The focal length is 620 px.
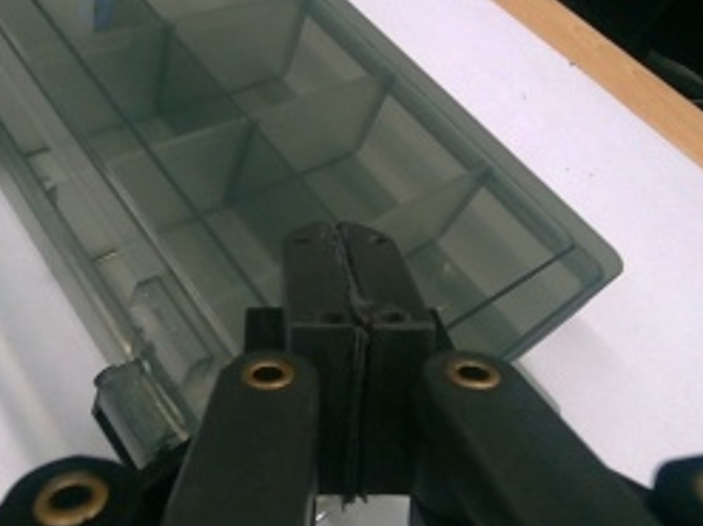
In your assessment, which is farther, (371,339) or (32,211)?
(32,211)

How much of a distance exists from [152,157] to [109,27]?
0.213ft

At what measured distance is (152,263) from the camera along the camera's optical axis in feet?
0.388

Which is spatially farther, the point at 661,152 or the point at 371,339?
the point at 661,152

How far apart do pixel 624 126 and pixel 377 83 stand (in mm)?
173

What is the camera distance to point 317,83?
248 millimetres

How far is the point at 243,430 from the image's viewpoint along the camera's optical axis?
62mm

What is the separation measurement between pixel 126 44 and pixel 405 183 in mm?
111

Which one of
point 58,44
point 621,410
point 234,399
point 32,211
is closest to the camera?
point 234,399

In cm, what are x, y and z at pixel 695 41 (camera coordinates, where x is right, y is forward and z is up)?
(93.6, 178.0, 61.2)

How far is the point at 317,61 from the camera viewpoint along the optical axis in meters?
0.242

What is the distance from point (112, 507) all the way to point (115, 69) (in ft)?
0.564

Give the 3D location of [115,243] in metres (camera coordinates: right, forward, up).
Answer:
(-0.055, 0.138, 0.005)

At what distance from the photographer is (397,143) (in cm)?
23.3

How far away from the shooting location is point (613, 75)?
40.5 centimetres

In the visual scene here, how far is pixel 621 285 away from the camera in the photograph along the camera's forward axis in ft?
0.855

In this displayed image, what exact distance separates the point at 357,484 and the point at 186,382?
0.039m

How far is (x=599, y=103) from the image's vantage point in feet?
1.100

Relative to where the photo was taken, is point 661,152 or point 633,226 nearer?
point 633,226

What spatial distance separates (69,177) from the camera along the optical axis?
0.145 metres

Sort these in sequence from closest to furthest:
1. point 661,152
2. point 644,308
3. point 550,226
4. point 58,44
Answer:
point 58,44
point 550,226
point 644,308
point 661,152

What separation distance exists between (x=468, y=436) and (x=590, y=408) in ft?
0.567

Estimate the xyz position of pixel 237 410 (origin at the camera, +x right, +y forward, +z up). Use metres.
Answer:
(-0.012, 0.065, -0.016)
